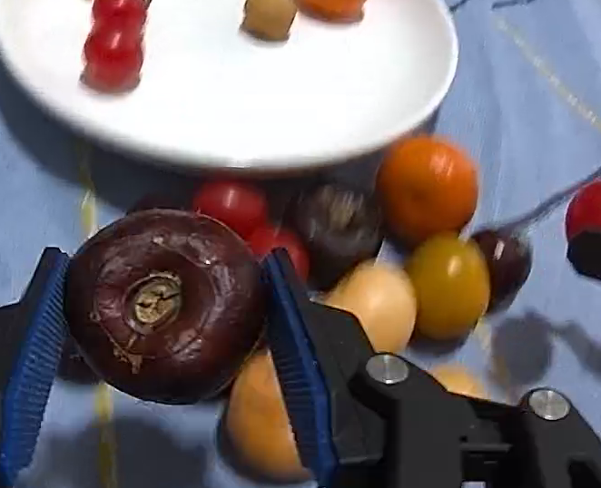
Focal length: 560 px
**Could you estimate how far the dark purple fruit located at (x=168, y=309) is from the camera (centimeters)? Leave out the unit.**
10.4

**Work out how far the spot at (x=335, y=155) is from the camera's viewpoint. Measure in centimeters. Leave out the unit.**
21.9

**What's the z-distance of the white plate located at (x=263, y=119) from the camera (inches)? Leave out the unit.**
10.4

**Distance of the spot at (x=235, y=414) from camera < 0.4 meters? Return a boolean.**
true

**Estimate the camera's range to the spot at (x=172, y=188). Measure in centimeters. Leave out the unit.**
23.9

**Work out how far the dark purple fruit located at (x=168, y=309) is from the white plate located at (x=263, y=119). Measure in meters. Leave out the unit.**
0.176

